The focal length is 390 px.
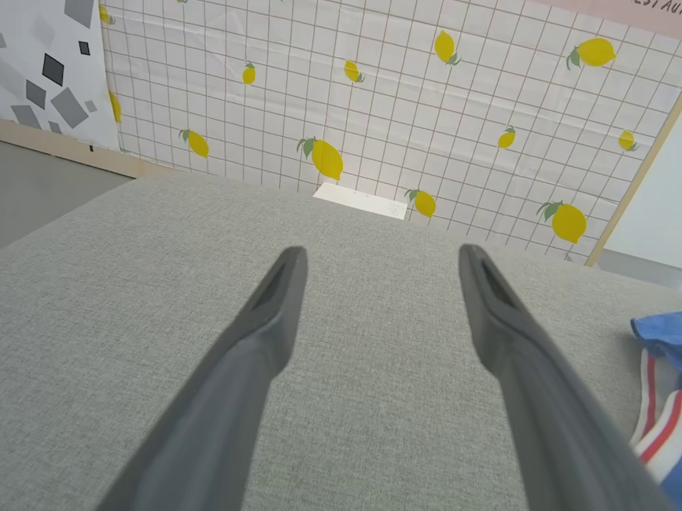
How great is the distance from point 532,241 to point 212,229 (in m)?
0.793

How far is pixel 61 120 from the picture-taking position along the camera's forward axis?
1054mm

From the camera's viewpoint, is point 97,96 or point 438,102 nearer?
point 438,102

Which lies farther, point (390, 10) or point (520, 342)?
point (390, 10)

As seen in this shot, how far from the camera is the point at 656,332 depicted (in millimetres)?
261

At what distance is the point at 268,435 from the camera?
20.0 cm

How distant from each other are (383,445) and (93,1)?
1094 millimetres

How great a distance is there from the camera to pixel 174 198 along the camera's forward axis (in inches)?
15.55

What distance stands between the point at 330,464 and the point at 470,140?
765 mm

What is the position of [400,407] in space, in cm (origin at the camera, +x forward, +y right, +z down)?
(22.0, 3.4, 8.5)

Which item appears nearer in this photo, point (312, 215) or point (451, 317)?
point (451, 317)

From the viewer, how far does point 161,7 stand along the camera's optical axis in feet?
2.671

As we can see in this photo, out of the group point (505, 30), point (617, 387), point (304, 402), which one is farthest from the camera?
point (505, 30)

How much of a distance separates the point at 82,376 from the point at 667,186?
123.8cm

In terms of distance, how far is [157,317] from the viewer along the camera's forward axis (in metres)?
0.257

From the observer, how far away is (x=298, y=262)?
0.332 ft

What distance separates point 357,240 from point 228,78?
69.4cm

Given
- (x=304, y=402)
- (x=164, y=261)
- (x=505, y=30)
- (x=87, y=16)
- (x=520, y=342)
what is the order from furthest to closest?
(x=87, y=16), (x=505, y=30), (x=164, y=261), (x=304, y=402), (x=520, y=342)

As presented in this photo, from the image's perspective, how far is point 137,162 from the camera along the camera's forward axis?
3.503 ft

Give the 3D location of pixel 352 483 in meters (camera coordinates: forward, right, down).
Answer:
(0.186, 0.005, 0.107)

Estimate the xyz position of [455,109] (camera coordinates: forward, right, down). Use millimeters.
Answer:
(779, 243, -311)

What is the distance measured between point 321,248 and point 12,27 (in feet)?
3.765

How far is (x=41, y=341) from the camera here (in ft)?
0.770
